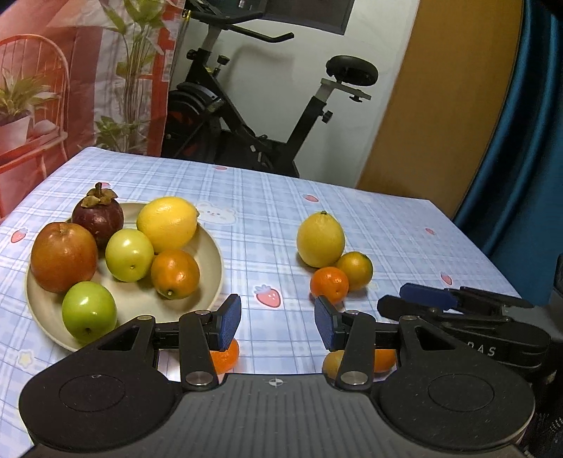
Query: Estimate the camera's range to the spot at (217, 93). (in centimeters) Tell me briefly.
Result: About 102.6 cm from the camera.
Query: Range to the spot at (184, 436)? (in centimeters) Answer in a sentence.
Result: That's 3.9 cm.
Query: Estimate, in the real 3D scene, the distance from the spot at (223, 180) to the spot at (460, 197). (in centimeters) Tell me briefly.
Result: About 66.3 cm.
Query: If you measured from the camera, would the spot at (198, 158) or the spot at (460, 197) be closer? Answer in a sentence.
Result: The spot at (460, 197) is the nearer one.
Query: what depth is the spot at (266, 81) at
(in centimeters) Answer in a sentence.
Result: Its depth is about 118.6 cm.
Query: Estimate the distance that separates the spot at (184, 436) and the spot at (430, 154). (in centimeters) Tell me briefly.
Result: roughly 77.1 cm
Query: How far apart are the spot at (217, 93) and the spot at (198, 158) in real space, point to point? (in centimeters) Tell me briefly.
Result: roughly 33.0 cm
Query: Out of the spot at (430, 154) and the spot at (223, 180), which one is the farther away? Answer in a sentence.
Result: I'd go with the spot at (430, 154).
